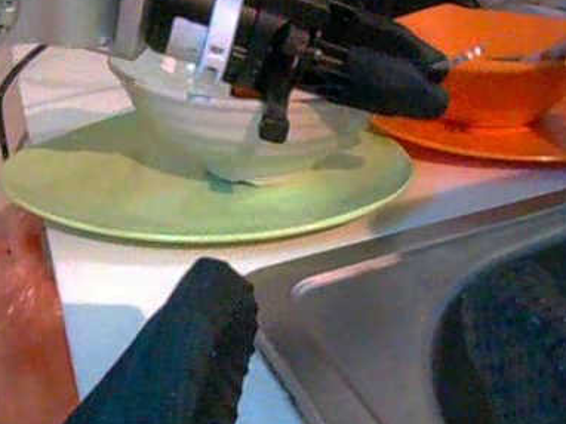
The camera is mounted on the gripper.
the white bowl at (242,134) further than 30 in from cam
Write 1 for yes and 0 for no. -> 0
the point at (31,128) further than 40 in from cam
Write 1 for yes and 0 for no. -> 0
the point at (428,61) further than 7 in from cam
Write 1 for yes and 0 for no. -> 1
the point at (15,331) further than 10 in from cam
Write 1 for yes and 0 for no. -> 1
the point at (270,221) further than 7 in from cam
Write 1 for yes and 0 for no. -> 1
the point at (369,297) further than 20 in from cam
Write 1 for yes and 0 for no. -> 0
